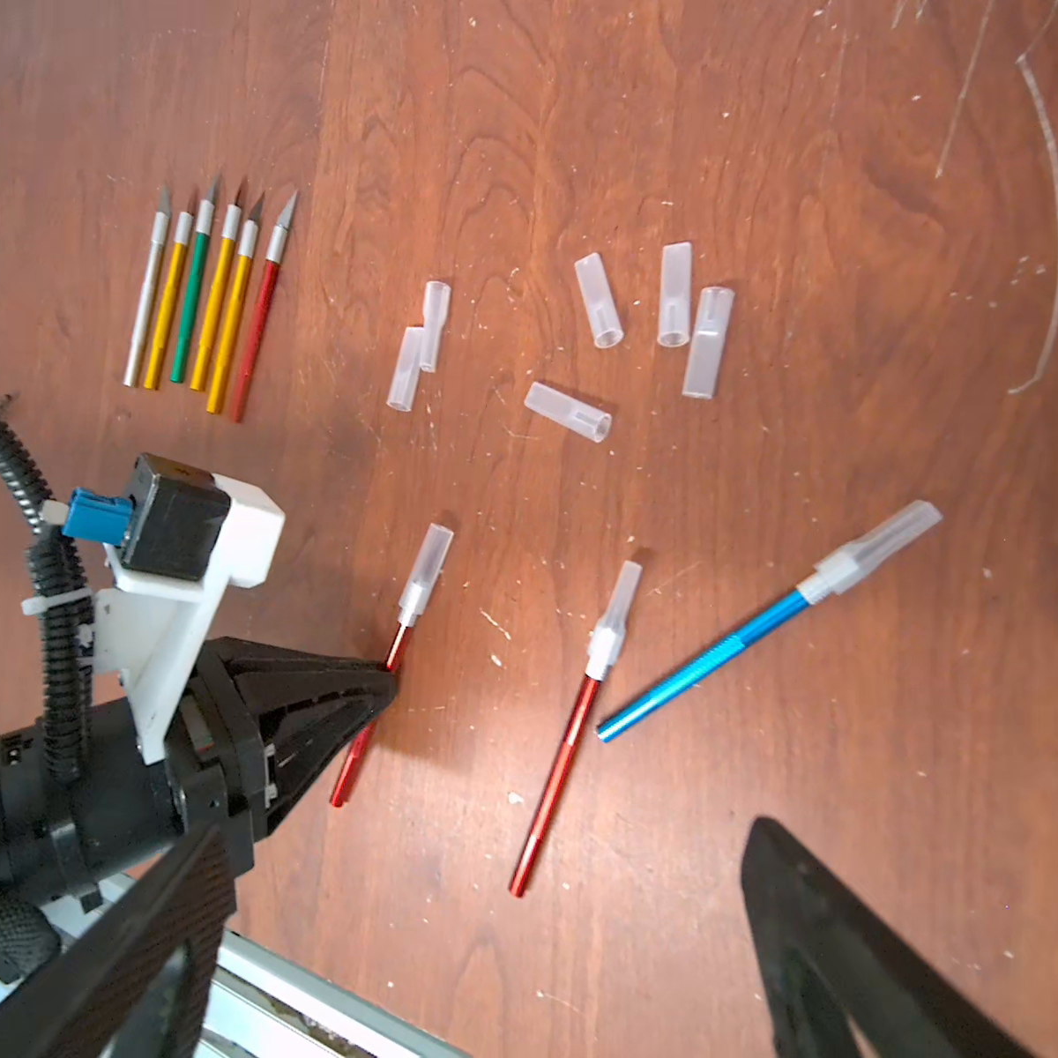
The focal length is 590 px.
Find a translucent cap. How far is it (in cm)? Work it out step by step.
Location: (430, 560)
Edge pixels: (404, 625), (443, 527)
Size in pixels = √((443 - 404)² + (625 - 527)²) = 105 px
Physical size ≈ 4.9 cm
Depth = focal length × physical size / size in pixels = 590 × 4.9 / 105 = 27.5 cm
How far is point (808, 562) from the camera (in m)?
0.224
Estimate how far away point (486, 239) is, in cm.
30.0
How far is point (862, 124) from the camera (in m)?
0.231
